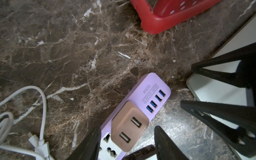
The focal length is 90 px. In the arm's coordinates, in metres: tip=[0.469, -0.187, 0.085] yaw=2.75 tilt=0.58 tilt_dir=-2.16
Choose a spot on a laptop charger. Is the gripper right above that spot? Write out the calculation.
Laptop charger: at (129, 127)
Where the gripper would land: (126, 130)
Error right in the picture ≈ 0.001 m
Error up in the picture ≈ 0.005 m
Picture right, in the arm's axes = (cos(yaw), sin(yaw)) = (cos(2.75), sin(2.75)) = (-0.924, 0.382)
Picture up, in the arm's axes = (-sin(yaw), cos(yaw)) = (-0.382, -0.924)
Move = error right × picture right + error up × picture up = 0.001 × (-0.924, 0.382) + 0.005 × (-0.382, -0.924) = (-0.003, -0.004) m
New position = tip + move = (0.469, -0.187) + (-0.003, -0.004) = (0.466, -0.191) m
Length of the move = √((-0.003)² + (-0.004)²) = 0.005 m
Lined up (within 0.02 m)? 0.005 < 0.02, so yes
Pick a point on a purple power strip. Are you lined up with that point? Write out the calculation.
Purple power strip: at (152, 89)
Where the gripper would land: (126, 130)
Error right in the picture ≈ 0.046 m
Error up in the picture ≈ 0.041 m
Picture right, in the arm's axes = (cos(yaw), sin(yaw)) = (cos(2.75), sin(2.75)) = (-0.924, 0.382)
Picture up, in the arm's axes = (-sin(yaw), cos(yaw)) = (-0.382, -0.924)
Move = error right × picture right + error up × picture up = 0.046 × (-0.924, 0.382) + 0.041 × (-0.382, -0.924) = (-0.058, -0.020) m
New position = tip + move = (0.469, -0.187) + (-0.058, -0.020) = (0.411, -0.207) m
Length of the move = √((-0.058)² + (-0.020)²) = 0.061 m
Lined up (within 0.02 m)? 0.061 ≥ 0.02, so no
